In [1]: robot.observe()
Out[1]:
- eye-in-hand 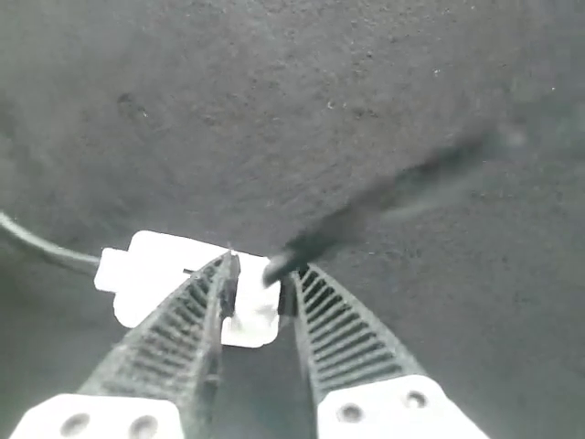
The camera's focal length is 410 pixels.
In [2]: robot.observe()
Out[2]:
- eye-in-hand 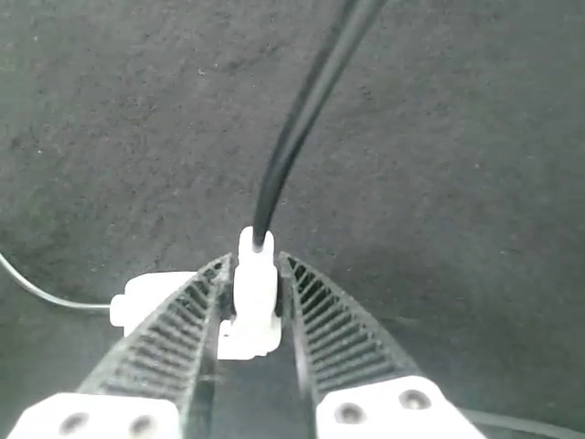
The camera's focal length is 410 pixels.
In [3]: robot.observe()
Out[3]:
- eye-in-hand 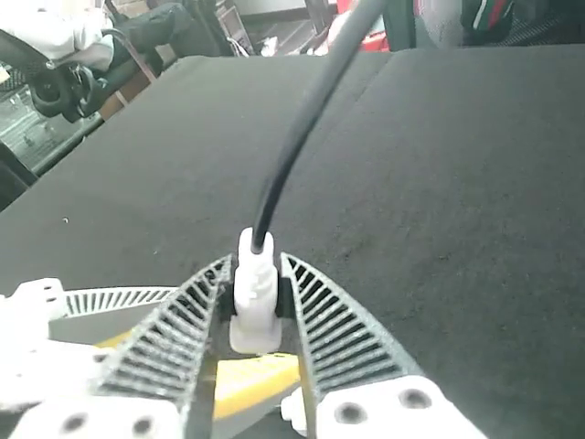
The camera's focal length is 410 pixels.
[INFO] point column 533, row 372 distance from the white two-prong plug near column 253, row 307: 16.0 cm
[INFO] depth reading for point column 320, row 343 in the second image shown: 9.4 cm
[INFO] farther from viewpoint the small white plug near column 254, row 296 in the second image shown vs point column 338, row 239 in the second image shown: Point column 338, row 239 in the second image shown
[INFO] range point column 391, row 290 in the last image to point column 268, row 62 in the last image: 43.5 cm
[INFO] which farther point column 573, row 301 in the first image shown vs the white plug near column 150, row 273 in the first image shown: Point column 573, row 301 in the first image shown
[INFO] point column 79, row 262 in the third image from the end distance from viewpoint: 14.2 cm
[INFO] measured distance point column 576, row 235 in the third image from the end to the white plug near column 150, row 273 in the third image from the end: 16.5 cm
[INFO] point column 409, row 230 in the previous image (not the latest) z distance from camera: 16.7 cm
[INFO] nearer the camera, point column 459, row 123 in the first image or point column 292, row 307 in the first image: Point column 292, row 307 in the first image
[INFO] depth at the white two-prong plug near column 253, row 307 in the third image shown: 12.0 cm
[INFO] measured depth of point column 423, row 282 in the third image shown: 25.7 cm
